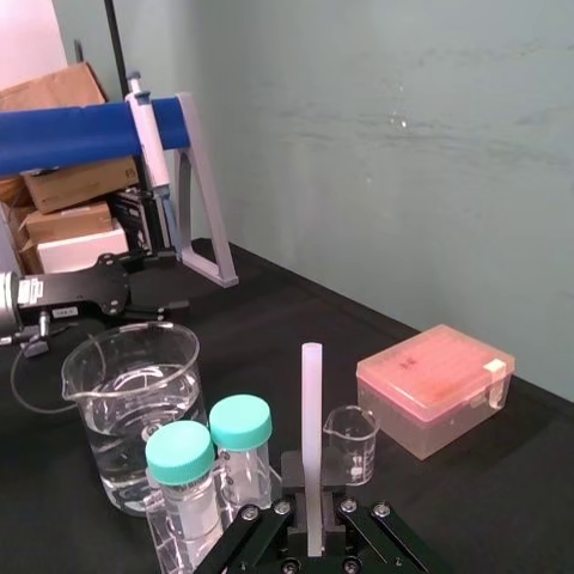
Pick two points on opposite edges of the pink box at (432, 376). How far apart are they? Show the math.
Actual size ≈ 9.4 cm
Endpoints: (409, 339), (467, 429)
Apparent size = √((467 - 409)² + (429 - 339)²) = 107 px
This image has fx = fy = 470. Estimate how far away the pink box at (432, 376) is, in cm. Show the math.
Depth = focal length · actual size / apparent size = 470 · 9.4 / 107 = 41.3 cm
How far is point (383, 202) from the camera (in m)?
0.921
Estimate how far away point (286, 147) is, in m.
1.113
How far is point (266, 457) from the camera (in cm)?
26.7
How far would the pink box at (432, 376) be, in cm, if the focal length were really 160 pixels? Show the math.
Depth = focal length · actual size / apparent size = 160 · 9.4 / 107 = 14.1 cm
